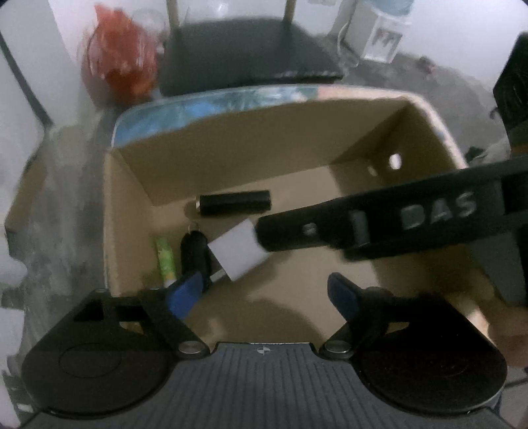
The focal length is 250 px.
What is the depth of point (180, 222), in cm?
25.7
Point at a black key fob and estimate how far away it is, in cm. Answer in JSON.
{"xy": [193, 251], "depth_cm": 22.7}
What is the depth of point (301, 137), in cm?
24.3
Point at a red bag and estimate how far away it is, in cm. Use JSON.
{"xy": [122, 56], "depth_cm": 64.9}
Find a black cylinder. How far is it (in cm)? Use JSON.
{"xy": [234, 203], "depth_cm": 25.0}
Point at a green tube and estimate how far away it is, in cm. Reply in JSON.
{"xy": [165, 257], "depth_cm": 22.4}
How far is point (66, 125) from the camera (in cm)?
84.8
